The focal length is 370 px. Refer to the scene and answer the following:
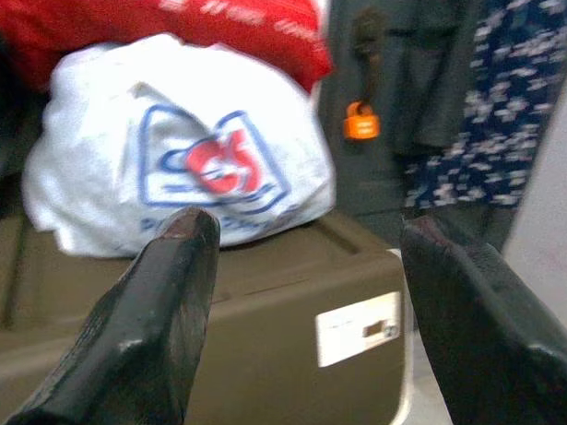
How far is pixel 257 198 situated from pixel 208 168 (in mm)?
57

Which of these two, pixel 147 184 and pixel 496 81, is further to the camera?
pixel 496 81

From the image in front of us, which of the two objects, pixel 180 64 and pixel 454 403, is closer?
pixel 454 403

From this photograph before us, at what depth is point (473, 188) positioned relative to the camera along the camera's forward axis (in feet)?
3.481

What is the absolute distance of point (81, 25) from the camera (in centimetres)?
40.2

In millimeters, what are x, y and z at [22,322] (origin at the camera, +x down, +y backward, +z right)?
(81, -275, -192)

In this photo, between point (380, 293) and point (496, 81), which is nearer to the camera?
point (380, 293)

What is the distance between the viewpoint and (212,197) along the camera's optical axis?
0.369 m

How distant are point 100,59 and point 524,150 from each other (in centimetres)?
109.2

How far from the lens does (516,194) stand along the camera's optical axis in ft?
3.718

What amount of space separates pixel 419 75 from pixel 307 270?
25.22 inches

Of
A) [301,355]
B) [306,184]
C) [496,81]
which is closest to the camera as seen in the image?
[301,355]

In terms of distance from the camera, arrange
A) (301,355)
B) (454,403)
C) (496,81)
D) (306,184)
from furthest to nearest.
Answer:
(496,81)
(306,184)
(301,355)
(454,403)

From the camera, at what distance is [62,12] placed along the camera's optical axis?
38.9 cm

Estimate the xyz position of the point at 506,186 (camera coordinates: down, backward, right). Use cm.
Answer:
(-7.3, -105.1, 62.8)

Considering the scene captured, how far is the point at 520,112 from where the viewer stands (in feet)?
3.222

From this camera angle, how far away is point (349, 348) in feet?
1.219

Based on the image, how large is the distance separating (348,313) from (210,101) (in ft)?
0.790

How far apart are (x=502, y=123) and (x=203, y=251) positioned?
1121 millimetres

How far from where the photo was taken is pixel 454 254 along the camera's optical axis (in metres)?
0.074

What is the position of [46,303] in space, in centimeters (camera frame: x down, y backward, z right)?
(7.3, -29.8, -19.0)

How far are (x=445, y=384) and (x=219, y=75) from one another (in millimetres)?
361

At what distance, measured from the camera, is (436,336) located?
0.082 m
